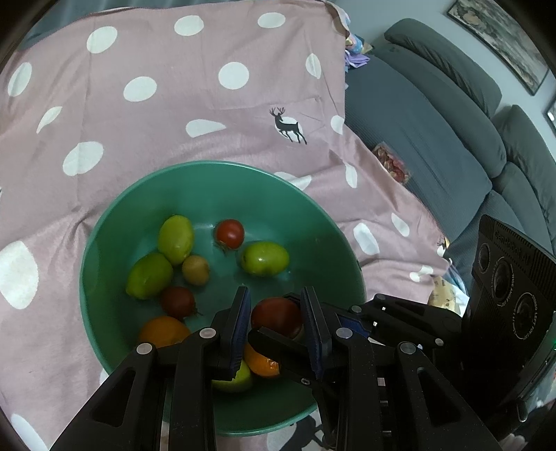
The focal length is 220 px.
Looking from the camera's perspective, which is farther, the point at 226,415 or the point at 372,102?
the point at 372,102

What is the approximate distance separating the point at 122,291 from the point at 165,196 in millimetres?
88

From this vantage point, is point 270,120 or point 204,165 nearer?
point 204,165

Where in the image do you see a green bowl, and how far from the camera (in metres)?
[114, 222], 0.121 metres

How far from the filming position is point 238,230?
0.214 metres

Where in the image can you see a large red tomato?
(276, 316)

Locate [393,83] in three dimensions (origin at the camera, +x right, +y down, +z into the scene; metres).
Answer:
(0.387, -0.486, 0.531)

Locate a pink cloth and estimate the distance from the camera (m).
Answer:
(173,114), 0.306 m

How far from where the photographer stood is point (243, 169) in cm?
18.9

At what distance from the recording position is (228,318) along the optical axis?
0.086m

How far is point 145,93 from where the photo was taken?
29.6 centimetres

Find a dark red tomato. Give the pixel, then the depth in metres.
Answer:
[178, 302], 0.150 metres

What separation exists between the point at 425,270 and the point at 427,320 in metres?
0.342

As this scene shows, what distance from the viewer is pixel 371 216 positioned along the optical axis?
0.411 metres

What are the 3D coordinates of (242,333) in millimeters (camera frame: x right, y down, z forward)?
(-16, 49, 88)

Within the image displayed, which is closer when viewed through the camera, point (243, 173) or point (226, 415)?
point (226, 415)

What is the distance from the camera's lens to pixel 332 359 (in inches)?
2.63

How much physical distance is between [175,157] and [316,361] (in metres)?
0.280

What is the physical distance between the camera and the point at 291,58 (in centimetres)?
38.8

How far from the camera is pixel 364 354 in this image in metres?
0.062

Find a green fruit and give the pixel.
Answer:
(265, 258)

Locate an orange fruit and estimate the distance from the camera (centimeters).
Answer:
(162, 331), 11.8 centimeters

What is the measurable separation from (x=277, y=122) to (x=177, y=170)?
340 mm
